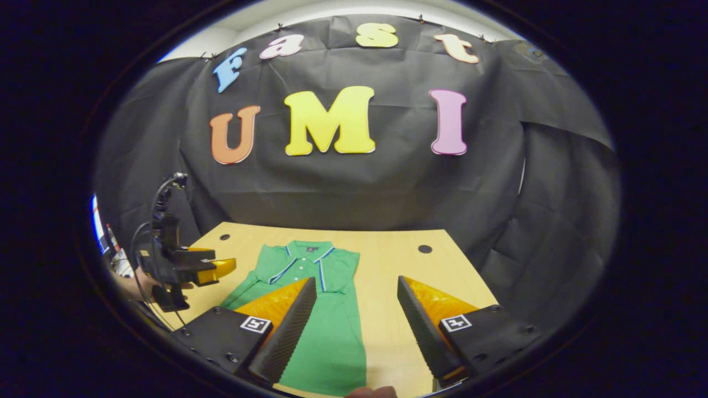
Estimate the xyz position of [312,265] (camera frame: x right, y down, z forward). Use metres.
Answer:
(-0.133, 0.223, 0.520)

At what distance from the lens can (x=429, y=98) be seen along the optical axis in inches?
20.93

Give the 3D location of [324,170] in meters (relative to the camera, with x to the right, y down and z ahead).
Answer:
(-0.114, -0.145, 0.659)

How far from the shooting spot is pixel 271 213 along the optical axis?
745 millimetres

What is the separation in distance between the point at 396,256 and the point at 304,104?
0.74m

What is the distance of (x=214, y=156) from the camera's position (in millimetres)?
652

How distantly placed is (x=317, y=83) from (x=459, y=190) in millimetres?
775

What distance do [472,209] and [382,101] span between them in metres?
0.64

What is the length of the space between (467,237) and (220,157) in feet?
4.23

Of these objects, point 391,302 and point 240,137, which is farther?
point 240,137

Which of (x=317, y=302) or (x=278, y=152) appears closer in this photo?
(x=317, y=302)

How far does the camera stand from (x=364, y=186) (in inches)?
26.48

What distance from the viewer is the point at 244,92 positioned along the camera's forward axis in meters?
0.55

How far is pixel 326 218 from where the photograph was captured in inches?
28.97

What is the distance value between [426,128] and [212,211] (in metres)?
1.15

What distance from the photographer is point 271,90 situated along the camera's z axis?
0.56 m

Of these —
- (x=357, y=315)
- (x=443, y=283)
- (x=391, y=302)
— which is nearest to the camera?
(x=357, y=315)

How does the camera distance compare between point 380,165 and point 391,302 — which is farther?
point 380,165

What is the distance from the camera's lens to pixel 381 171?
0.65 meters

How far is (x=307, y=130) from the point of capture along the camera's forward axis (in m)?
0.62

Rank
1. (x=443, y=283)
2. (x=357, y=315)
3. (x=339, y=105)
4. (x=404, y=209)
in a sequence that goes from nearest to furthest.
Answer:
(x=357, y=315)
(x=443, y=283)
(x=339, y=105)
(x=404, y=209)

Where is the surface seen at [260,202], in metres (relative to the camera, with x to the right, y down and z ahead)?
(-0.427, -0.009, 0.724)

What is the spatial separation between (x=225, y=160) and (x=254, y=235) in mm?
439
